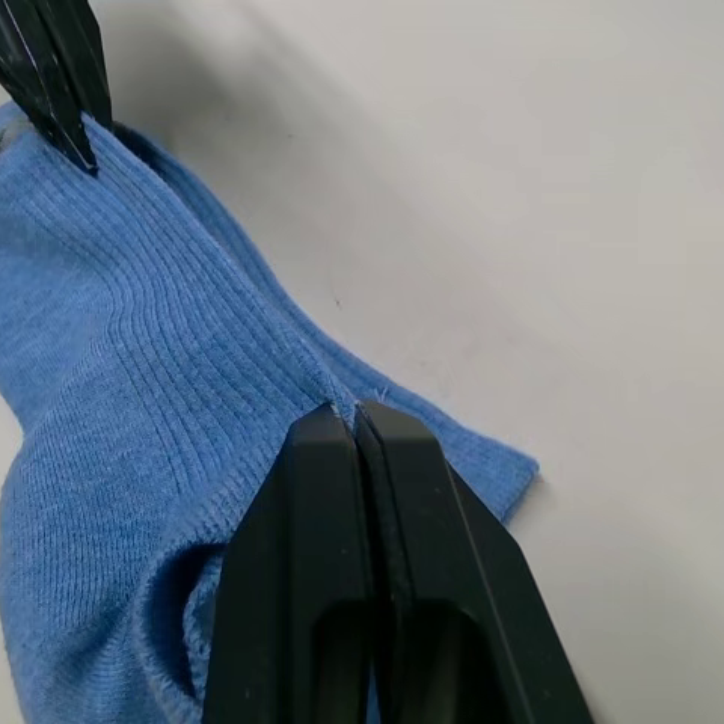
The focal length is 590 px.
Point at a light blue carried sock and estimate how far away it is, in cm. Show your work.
Location: (154, 362)
Edges: (0, 610), (275, 280)
Apparent size = sqrt((275 - 0)**2 + (610 - 280)**2) = 430 px
Actual size ~ 10.1 cm
Depth = focal length * actual size / apparent size = 590 * 10.1 / 430 = 13.9 cm
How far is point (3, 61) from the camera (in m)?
0.161
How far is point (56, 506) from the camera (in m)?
0.124
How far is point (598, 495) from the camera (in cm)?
12.6
